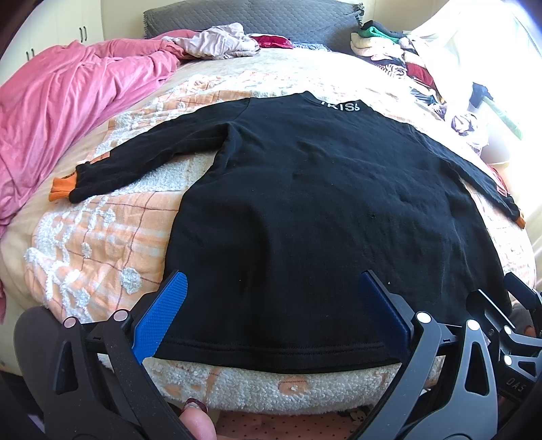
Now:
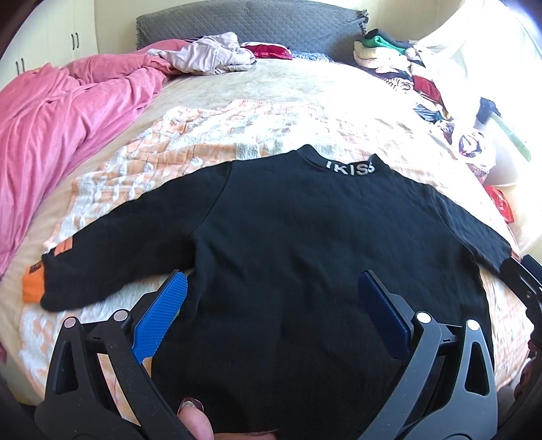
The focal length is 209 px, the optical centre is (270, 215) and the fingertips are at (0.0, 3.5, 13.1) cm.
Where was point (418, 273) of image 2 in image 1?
[402, 167]
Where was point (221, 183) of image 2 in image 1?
[243, 107]
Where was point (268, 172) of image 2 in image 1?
[277, 103]
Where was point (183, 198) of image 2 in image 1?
[215, 114]
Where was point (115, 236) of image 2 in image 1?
[155, 139]
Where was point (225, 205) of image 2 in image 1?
[247, 116]
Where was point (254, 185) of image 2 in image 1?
[268, 108]
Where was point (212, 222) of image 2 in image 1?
[240, 121]
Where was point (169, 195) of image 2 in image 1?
[202, 114]
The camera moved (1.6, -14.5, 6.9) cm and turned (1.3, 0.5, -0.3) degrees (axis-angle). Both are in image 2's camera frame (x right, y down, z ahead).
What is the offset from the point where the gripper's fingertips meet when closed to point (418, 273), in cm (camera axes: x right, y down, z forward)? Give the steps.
Match in image 1: (402, 167)
Lens distortion: too large to triangulate
Depth by eye ≈ 21.2 cm
Right of the camera ≈ 19.0 cm
Down from the camera ≈ 7.4 cm
From the fingertips = (right, down, depth) - fingertips = (19.0, 7.4, 21.2) - (0.0, 3.5, 13.1) = (19.0, 3.9, 8.1) cm
Is that point where the fingertips would close? no
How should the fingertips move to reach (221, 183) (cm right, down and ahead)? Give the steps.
Match in image 1: (243, 107)
Lens distortion: too large to triangulate
Depth by eye ≈ 27.3 cm
Right of the camera ≈ -6.6 cm
Down from the camera ≈ -4.3 cm
From the fingertips = (right, down, depth) - fingertips = (-6.6, -4.3, 27.3) - (0.0, 3.5, 13.1) = (-6.6, -7.8, 14.2) cm
Is that point where the fingertips would close? no
